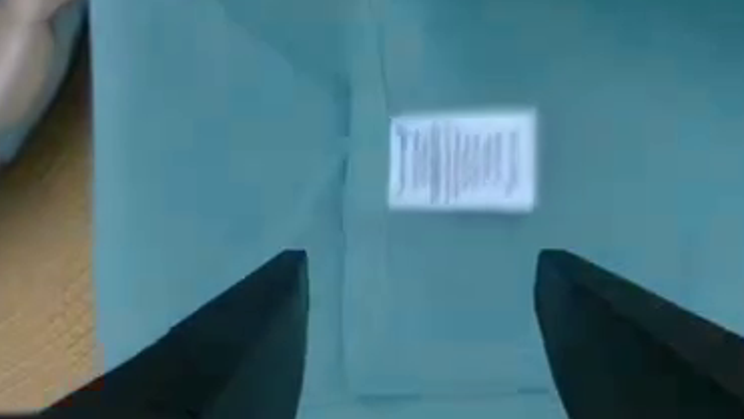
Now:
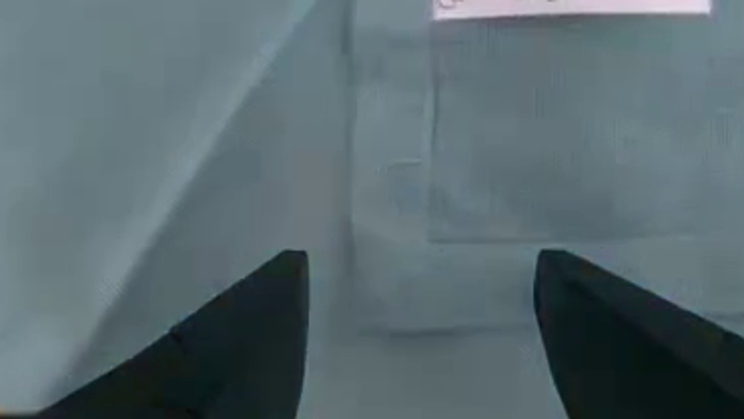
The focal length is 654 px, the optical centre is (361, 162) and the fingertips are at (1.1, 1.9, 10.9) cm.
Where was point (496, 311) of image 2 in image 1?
[440, 381]
